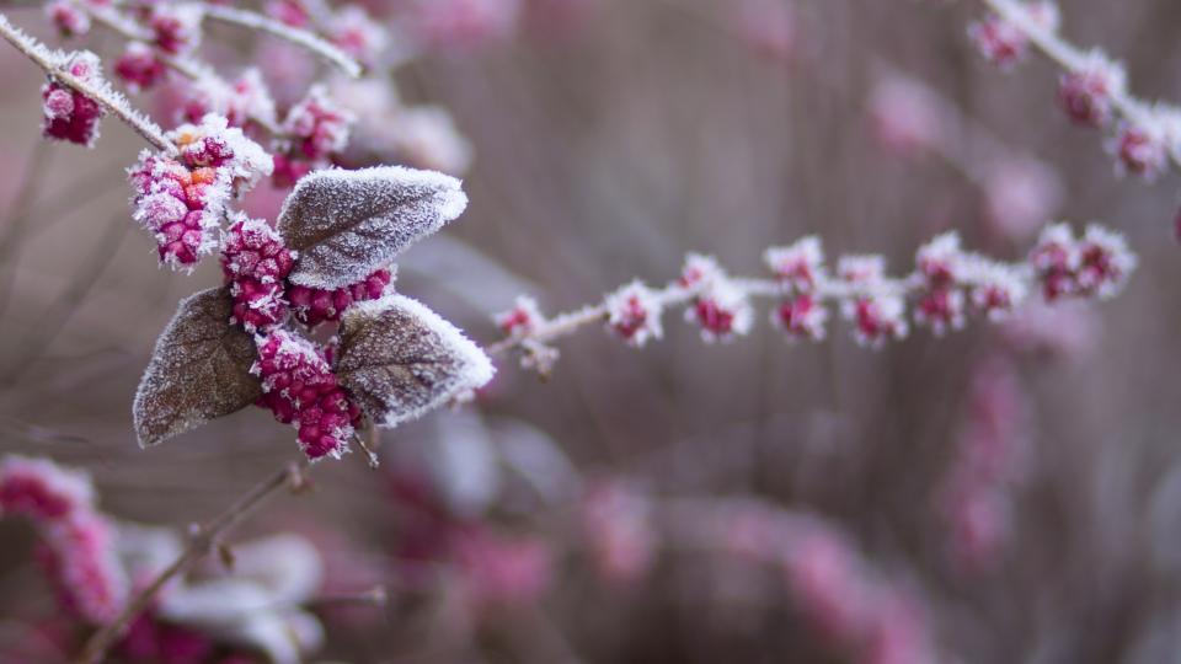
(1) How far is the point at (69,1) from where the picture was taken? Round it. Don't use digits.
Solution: twenty-five centimetres
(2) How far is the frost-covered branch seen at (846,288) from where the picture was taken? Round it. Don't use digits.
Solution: twenty-six centimetres
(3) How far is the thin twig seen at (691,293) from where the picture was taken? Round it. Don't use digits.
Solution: twenty-five centimetres
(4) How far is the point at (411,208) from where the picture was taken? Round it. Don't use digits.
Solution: twenty-two centimetres
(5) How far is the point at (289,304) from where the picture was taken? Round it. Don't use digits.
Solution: twenty-two centimetres
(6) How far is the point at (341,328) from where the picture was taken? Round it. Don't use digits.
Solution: twenty-two centimetres
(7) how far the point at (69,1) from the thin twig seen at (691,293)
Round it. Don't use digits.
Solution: eleven centimetres
